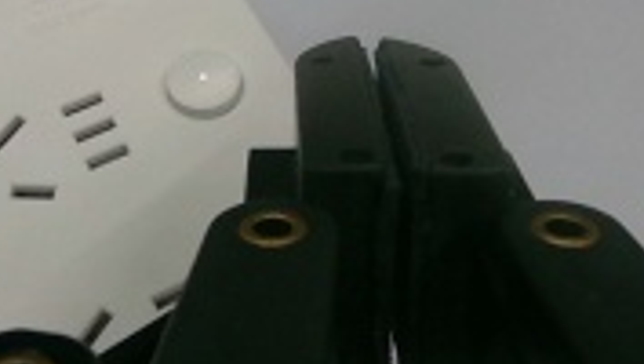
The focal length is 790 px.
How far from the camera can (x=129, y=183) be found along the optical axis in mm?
139

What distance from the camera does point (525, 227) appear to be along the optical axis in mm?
76

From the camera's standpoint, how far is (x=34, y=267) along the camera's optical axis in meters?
0.131

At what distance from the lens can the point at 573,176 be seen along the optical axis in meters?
0.186

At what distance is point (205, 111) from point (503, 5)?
10.2 centimetres

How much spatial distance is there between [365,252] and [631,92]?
0.140m

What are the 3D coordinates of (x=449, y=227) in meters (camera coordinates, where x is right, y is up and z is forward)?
(0.013, -0.005, 0.082)

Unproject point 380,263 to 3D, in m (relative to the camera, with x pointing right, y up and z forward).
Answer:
(0.006, -0.009, 0.084)

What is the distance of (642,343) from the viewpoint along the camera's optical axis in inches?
2.46

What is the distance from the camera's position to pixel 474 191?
0.081m

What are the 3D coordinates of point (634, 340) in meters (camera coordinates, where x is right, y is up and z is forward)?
(0.025, -0.012, 0.063)

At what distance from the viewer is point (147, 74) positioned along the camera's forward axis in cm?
14.9

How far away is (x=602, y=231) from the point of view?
76mm

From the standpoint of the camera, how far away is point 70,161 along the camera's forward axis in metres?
0.140
